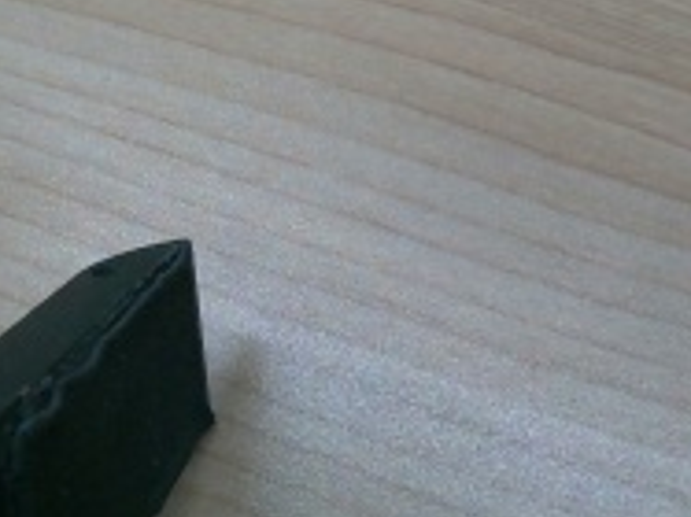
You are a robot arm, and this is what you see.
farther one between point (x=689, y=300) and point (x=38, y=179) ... point (x=38, y=179)
